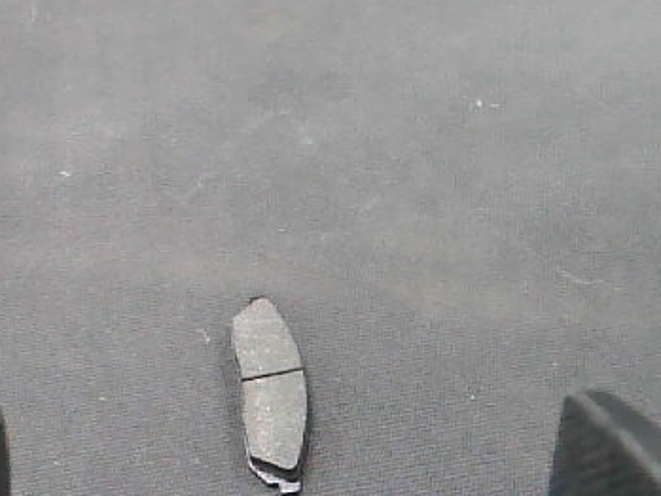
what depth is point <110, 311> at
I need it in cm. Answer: 52.4 centimetres.
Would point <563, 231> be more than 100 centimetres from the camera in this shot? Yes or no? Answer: No.
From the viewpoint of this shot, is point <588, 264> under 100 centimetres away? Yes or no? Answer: Yes.
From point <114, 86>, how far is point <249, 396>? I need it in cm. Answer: 27.2 centimetres.
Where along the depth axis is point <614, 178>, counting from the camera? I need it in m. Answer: 0.587 metres.
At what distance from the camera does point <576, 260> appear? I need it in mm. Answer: 548 millimetres.
